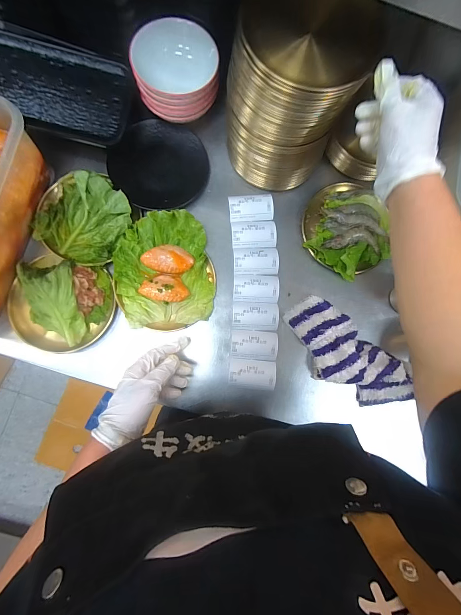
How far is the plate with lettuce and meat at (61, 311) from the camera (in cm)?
46.9
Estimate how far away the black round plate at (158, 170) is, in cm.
51.9
